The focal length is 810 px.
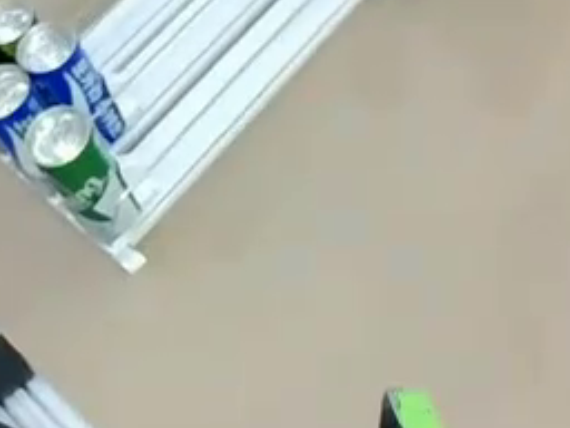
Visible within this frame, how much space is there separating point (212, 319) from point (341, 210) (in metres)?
0.139

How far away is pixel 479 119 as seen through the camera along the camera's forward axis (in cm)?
69.3

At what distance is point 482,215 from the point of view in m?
0.656

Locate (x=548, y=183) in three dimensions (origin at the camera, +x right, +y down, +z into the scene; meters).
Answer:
(0.222, -0.023, 0.658)

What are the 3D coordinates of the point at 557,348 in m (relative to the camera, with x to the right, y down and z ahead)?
(0.212, 0.105, 0.599)

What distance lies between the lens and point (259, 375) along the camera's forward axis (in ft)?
2.050

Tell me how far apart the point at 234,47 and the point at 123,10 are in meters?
0.135

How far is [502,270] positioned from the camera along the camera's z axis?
24.90 inches

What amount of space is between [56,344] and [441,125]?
14.93 inches

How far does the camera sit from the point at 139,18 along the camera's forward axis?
0.792 metres

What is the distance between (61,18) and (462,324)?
1.689ft

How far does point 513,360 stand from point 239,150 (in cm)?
29.6

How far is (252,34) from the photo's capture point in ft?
2.496

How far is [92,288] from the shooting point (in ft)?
2.223

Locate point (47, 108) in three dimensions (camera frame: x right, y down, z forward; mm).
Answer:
(-177, -79, 586)

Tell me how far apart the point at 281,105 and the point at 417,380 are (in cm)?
27.5

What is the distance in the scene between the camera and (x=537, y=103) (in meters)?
0.691

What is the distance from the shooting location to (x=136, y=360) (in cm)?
64.4
